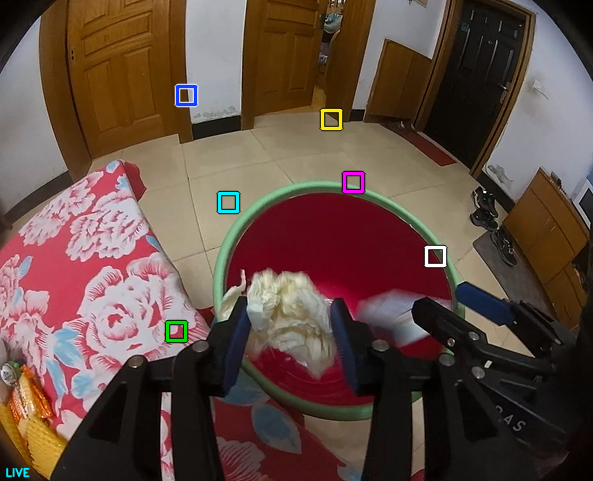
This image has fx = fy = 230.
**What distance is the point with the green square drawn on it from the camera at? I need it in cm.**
I'd say 12.7 centimetres.

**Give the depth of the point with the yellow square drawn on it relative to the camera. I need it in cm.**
178.5 centimetres or so.

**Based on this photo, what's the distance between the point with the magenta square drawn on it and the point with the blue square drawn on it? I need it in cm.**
116.7 centimetres

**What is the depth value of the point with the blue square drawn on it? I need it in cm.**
Somewhere near 107.4 centimetres.

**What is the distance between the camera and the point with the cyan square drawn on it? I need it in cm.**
Maybe 100.1 centimetres.

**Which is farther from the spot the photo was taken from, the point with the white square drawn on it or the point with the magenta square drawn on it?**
My answer is the point with the magenta square drawn on it.

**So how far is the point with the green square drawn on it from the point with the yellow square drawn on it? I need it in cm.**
About 206.7 centimetres, straight-line.

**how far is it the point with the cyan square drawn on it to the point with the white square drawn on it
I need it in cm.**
About 92.9 centimetres.

